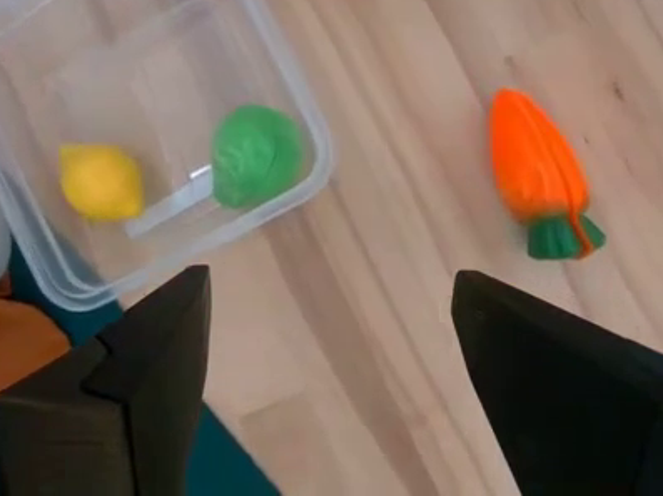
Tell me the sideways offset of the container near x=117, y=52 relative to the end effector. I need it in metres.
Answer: For the container near x=117, y=52: 0.110 m left.
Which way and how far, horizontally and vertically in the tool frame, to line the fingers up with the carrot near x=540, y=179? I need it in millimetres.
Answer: You'd move 121 mm right and 29 mm down.
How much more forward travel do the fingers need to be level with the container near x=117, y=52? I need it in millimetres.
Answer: Around 258 mm to go.
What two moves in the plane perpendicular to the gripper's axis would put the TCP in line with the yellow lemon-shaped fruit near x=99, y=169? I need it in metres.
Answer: Go 0.108 m left and 0.034 m down.
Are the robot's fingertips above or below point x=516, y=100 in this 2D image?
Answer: The robot's fingertips appear below point x=516, y=100 in the 2D image.
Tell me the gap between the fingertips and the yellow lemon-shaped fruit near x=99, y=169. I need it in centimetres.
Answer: About 22.2 cm straight-line.
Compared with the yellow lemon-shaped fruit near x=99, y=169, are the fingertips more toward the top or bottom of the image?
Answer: The fingertips are closer to the bottom edge than the yellow lemon-shaped fruit near x=99, y=169.
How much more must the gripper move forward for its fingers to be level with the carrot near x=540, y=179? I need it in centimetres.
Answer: It's 16.1 cm.
